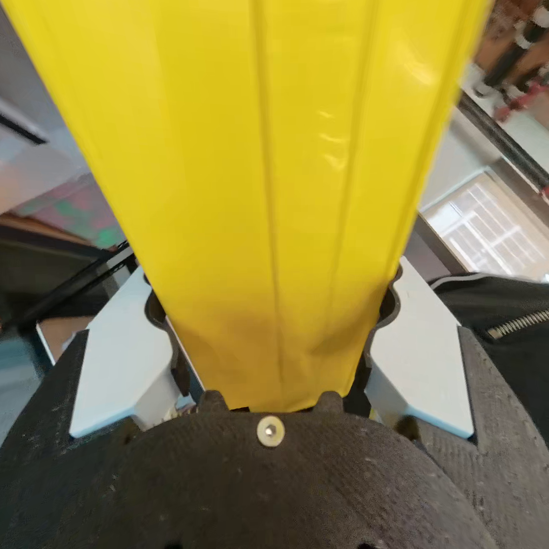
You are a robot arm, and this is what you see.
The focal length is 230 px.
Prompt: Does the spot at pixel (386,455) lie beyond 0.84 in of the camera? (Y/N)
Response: Y

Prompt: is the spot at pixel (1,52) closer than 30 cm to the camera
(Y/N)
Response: N

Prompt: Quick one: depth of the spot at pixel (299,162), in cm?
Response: About 6.9 cm.

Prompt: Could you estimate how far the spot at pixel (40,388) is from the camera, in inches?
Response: It's roughly 2.4 in from the lens.

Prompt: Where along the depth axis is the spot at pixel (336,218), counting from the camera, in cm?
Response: 8.2 cm, roughly.

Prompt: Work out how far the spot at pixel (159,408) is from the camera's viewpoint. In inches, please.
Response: The spot at pixel (159,408) sits about 2.5 in away.

